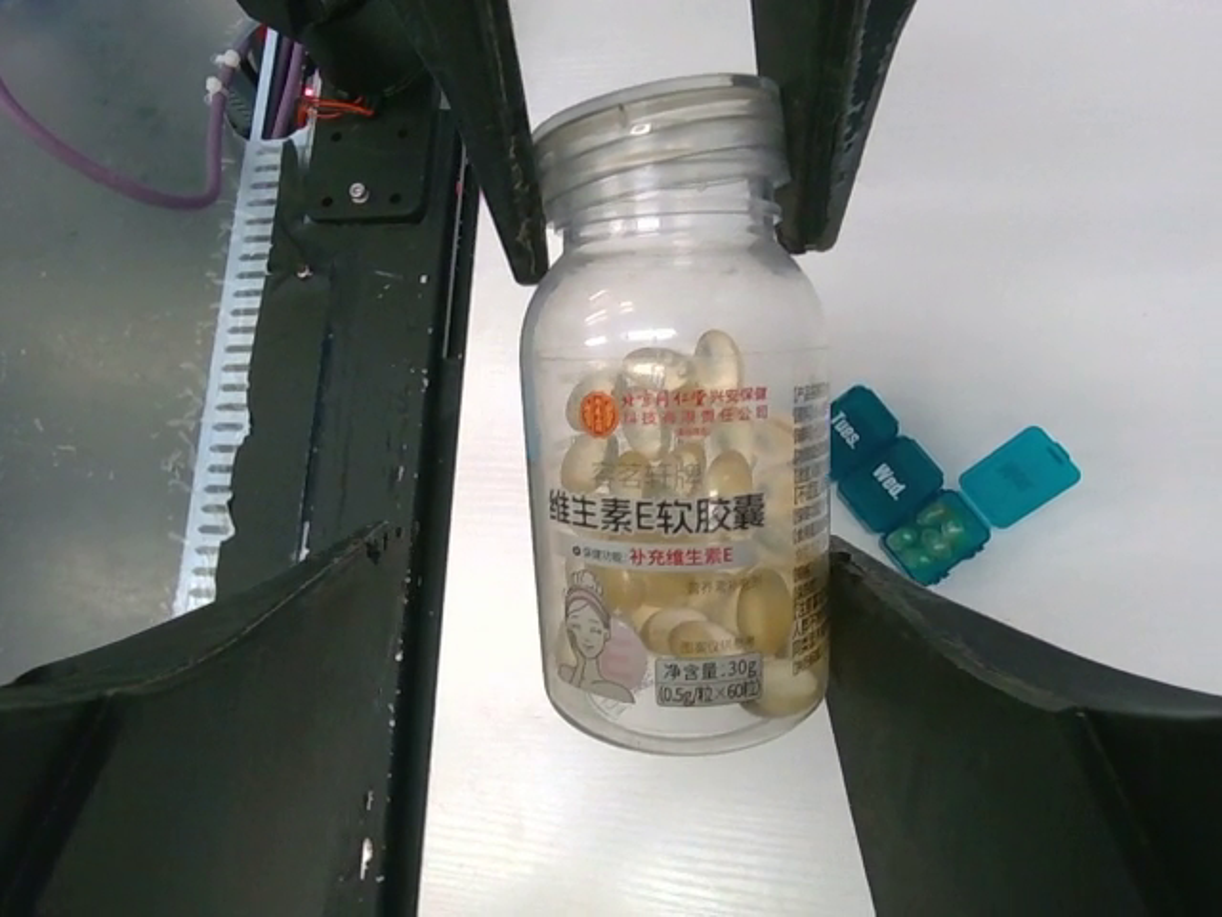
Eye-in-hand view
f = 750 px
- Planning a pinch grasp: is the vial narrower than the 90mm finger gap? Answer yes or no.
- Yes
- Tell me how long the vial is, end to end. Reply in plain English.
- About 98mm.
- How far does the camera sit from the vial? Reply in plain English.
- Somewhere near 104mm.
